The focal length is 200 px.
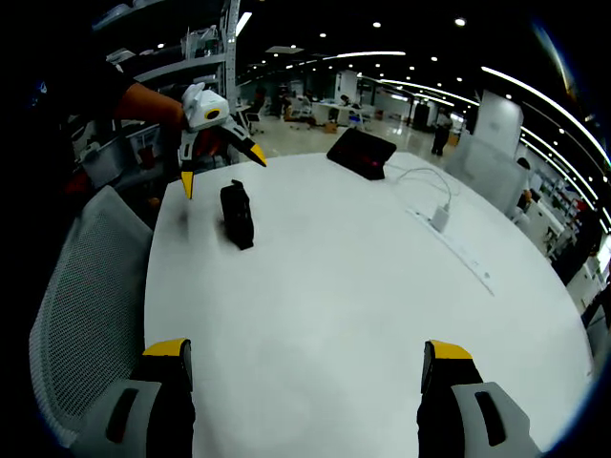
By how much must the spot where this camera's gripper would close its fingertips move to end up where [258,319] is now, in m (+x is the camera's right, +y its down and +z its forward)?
(-0.066, 0.034, 0.116)

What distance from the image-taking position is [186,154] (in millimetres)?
280

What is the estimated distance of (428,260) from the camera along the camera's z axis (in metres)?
0.331

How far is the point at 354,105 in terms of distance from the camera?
3678mm

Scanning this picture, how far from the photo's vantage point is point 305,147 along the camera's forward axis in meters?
2.828

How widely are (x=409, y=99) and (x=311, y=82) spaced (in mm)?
2737

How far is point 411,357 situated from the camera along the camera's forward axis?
0.205m

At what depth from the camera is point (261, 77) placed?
12.767 feet

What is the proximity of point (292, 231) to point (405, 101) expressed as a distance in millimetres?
6080

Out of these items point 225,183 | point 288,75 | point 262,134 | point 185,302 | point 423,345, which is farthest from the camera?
point 288,75

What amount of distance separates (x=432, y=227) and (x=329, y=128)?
3.965 m

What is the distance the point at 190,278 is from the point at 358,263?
27.0 cm

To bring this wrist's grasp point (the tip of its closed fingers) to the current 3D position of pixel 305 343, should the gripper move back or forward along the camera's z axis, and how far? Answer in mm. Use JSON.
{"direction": "forward", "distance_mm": 97}

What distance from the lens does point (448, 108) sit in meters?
3.583

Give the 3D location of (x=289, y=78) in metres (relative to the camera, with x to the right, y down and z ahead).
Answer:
(-0.464, -4.427, 4.062)

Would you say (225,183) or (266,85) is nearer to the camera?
(225,183)

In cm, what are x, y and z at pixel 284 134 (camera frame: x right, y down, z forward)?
(-44.2, -210.8, 344.9)

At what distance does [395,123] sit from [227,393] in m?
6.027

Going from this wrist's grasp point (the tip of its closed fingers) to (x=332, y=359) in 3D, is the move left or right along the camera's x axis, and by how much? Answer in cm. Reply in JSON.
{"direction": "right", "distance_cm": 2.6}

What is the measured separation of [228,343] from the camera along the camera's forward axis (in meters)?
0.214

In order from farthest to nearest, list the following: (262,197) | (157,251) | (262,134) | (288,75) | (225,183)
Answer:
(288,75) → (262,134) → (225,183) → (262,197) → (157,251)

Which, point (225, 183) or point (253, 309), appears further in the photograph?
point (225, 183)

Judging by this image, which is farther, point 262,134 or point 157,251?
point 262,134

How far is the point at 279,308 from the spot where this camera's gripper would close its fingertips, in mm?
138

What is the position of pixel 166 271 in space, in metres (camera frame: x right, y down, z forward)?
(-0.240, 0.046, 0.284)

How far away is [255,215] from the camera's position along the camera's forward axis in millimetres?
398

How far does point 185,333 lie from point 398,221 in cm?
44.2
